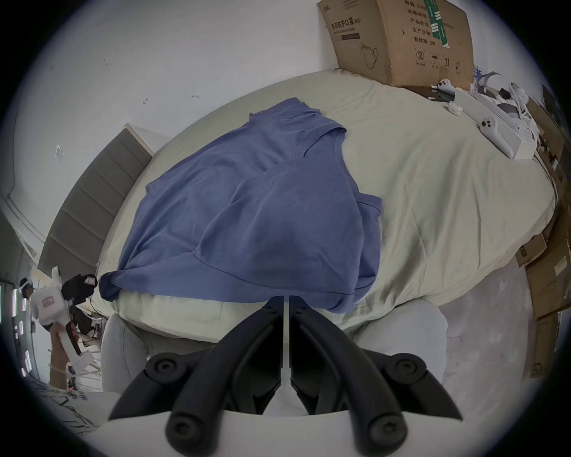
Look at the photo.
Length of the straight line joining the surface at (360, 341) and the surface at (271, 316)?
1: 2.4 inches 2: 4.2 inches
2: 4.2 inches
Give me the depth of the surface at (341, 274).
1: 5.8 inches 2: 26.8 inches 3: 57.8 inches 4: 12.4 inches
1: 5.8 inches
How far does the surface at (193, 281) sit from the surface at (341, 274)?
1: 4.4 inches 2: 7.1 inches
2: 7.1 inches
how far away is the surface at (309, 114) from the camera in this shot
1: 25.8 inches 2: 13.1 inches 3: 51.0 inches 4: 6.6 inches
2: 13.1 inches
Give me the depth of the surface at (360, 341).
1: 4.9 inches 2: 6.9 inches
1: 4.9 inches
How far does the surface at (311, 197) sit from the surface at (309, 114)?
1: 4.8 inches 2: 1.0 inches 3: 2.2 inches 4: 10.5 inches
4: 10.5 inches
